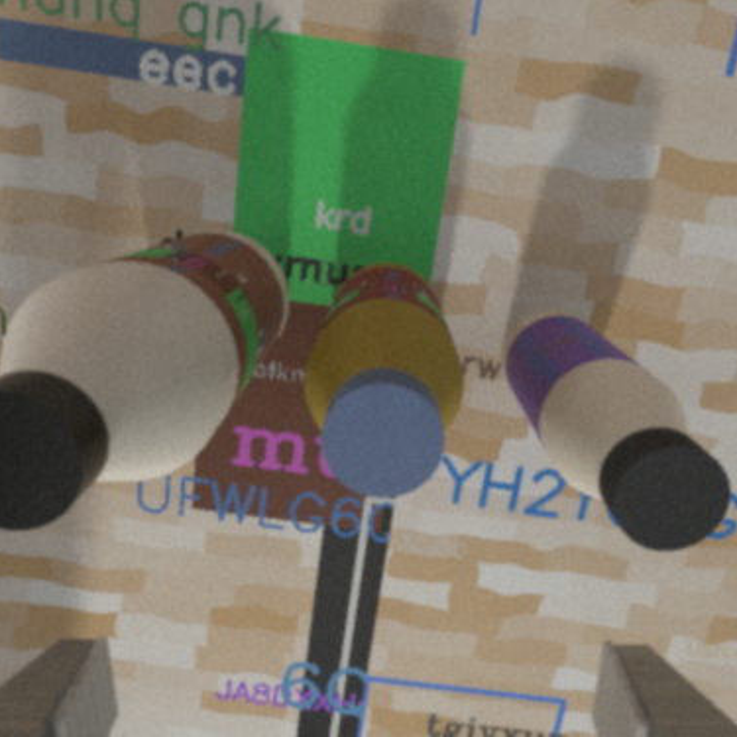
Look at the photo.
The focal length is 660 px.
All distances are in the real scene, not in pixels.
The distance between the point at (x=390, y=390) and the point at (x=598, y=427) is 7 cm.
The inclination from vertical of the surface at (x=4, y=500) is 90 degrees.
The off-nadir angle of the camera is 17 degrees.
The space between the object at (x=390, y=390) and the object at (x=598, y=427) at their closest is 3 cm.
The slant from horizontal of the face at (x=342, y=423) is 0 degrees.
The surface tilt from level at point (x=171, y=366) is 64 degrees.
